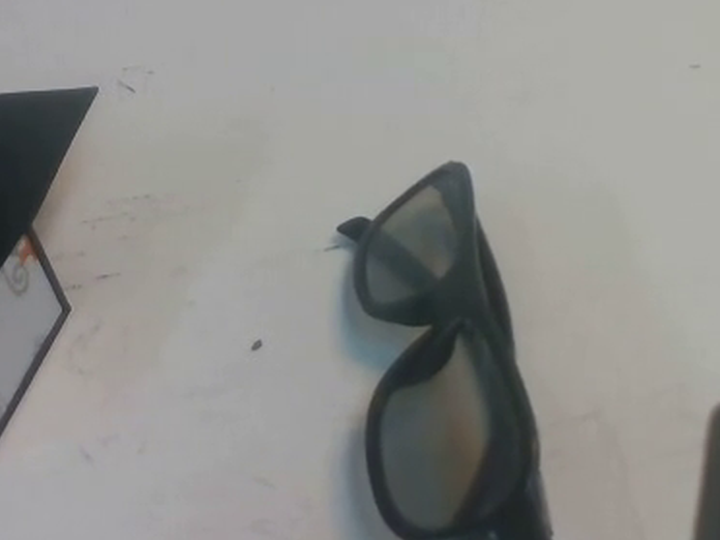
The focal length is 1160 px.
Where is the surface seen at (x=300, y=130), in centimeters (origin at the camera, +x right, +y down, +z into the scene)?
(-2.2, -5.1, 42.5)

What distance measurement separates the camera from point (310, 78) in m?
0.45

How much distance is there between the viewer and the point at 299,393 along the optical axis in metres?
0.32

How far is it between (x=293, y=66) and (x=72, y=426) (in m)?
0.19

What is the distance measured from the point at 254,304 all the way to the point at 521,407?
0.371 feet

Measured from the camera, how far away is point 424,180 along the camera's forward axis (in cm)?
36.1

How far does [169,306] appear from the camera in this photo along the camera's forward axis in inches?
14.26

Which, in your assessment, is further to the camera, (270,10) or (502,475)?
(270,10)

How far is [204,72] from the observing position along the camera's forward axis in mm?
471

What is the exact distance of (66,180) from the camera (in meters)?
0.43

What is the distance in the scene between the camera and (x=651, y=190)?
36.4 cm

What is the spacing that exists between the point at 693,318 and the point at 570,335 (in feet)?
0.11

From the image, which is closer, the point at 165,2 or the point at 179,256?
the point at 179,256

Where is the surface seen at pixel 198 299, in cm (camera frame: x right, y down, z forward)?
(-5.1, 0.9, 36.2)

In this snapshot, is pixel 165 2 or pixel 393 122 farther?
pixel 165 2

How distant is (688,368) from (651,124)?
11.4cm

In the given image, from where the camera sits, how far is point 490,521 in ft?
0.85

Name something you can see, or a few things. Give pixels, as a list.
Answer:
- glasses (442, 368)
